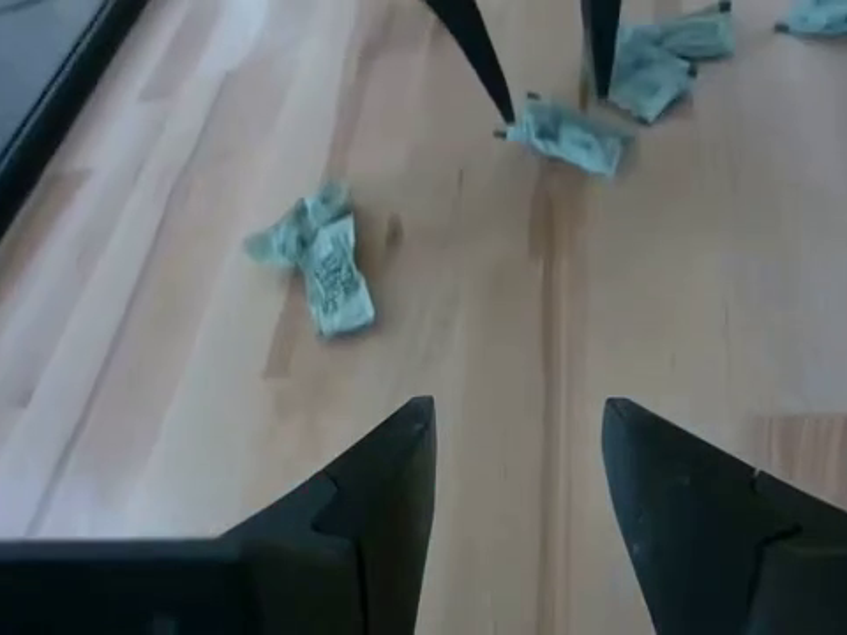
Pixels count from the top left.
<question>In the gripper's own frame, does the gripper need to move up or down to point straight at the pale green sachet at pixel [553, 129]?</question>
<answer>up</answer>
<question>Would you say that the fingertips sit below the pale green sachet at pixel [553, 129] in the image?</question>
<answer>yes</answer>
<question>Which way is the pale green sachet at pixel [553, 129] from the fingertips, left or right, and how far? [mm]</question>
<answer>right: 25 mm</answer>
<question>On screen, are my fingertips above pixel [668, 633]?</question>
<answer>yes</answer>
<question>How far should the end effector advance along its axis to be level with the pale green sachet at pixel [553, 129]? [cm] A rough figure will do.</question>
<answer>roughly 16 cm</answer>
